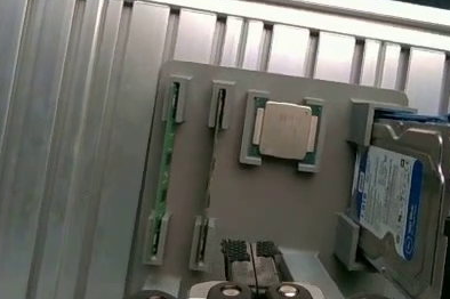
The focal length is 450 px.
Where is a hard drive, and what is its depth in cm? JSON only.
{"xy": [404, 171], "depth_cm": 27.6}
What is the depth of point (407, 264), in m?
0.26
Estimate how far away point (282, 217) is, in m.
0.37
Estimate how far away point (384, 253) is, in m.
0.29
